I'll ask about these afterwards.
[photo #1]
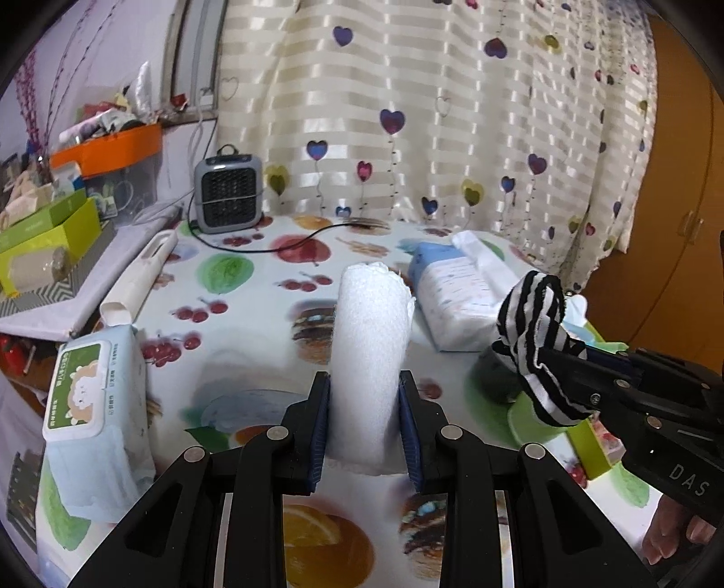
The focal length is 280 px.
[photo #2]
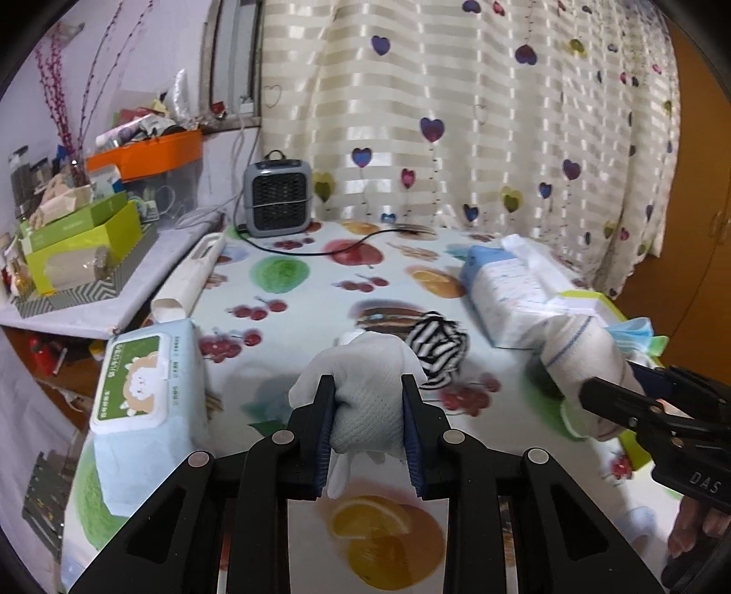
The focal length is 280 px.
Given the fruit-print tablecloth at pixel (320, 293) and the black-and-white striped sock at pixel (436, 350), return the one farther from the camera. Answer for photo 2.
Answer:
the fruit-print tablecloth
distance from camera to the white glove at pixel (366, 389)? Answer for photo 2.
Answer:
10.4 centimetres
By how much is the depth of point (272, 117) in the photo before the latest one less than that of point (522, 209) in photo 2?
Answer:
19.8 centimetres
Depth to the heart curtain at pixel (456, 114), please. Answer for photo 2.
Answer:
51.2 centimetres
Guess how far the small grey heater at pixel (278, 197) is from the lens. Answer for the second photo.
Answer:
42.3 centimetres
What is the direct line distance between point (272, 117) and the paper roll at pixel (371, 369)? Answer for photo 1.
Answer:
58.0 centimetres
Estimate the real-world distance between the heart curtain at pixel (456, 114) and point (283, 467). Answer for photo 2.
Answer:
70.6 centimetres
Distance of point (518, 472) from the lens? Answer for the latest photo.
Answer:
6.1 centimetres
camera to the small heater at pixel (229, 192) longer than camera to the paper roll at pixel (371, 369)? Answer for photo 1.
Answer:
yep
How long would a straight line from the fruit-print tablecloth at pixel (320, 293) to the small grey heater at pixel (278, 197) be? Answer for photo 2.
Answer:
20.4 centimetres
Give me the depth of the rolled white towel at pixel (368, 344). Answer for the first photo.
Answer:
11.2 centimetres
